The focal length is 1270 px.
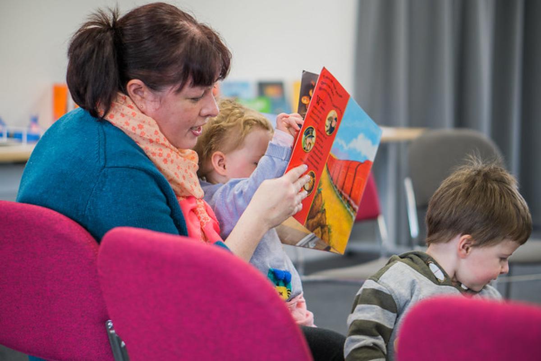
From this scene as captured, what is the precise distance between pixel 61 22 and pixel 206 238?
4.20m

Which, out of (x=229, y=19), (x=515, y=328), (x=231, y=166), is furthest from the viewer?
(x=229, y=19)

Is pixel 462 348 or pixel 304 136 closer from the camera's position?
pixel 462 348

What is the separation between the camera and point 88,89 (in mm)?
2430

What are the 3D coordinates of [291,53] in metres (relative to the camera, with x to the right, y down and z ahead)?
(0.14, -0.85, 8.49)

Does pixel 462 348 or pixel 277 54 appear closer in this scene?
pixel 462 348

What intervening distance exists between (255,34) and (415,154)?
2630 mm

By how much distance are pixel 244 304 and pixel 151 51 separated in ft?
3.53

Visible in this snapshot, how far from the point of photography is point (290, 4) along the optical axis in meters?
8.43

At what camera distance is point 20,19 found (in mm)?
6324

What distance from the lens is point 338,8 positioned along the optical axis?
28.8ft

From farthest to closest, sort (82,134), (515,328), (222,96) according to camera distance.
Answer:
(222,96) → (82,134) → (515,328)

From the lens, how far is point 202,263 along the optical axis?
147 cm

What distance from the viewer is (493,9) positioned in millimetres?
9453

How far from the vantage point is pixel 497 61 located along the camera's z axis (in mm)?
9859

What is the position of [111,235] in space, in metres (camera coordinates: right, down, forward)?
(-0.21, 0.07, 1.65)

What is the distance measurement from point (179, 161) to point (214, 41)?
0.84ft

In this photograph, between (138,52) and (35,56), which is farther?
(35,56)

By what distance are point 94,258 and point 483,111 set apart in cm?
730

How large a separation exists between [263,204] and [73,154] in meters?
0.43

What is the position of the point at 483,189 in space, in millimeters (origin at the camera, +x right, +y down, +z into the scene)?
(436, 18, 2604)

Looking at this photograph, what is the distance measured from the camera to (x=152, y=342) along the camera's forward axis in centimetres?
170

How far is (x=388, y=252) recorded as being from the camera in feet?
28.7
